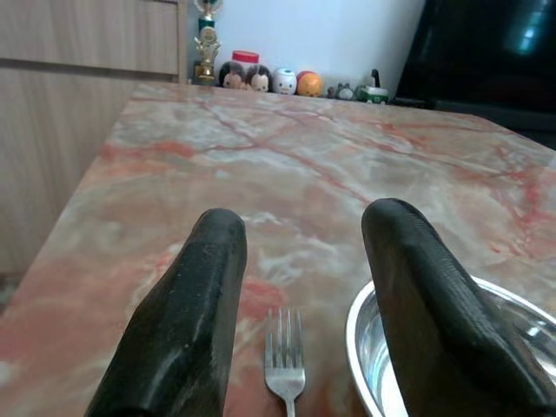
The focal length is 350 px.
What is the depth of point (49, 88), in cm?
77.0
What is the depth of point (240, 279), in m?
0.09
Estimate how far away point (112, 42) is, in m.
0.74
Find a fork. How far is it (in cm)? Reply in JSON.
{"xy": [284, 368], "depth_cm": 19.9}
